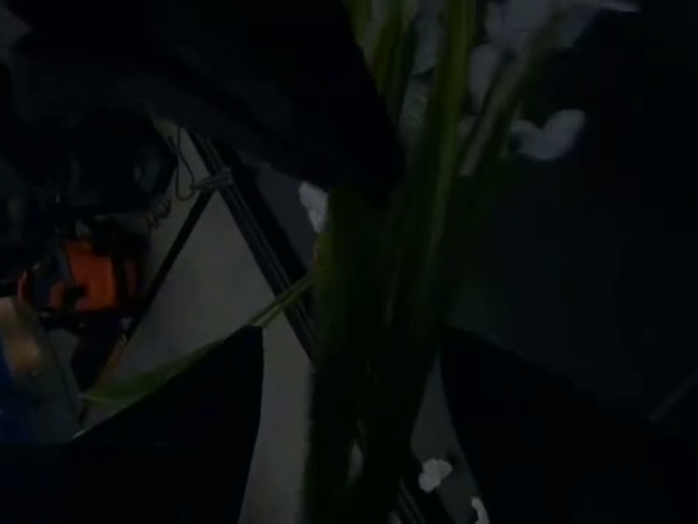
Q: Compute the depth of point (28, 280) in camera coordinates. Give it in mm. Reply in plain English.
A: The distance between the lens and point (28, 280) is 2460 mm.
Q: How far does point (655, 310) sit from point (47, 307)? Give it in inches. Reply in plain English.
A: distance from point (47, 307) to point (655, 310) is roughly 111.2 in
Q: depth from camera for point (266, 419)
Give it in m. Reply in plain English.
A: The distance from the camera to point (266, 419) is 2.114 m.
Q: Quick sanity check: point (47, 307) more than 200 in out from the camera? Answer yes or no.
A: No
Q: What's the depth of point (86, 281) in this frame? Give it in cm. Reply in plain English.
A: The depth of point (86, 281) is 248.6 cm.
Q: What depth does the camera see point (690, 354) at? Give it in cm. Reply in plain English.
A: Measured from the camera, point (690, 354) is 31.0 cm away.
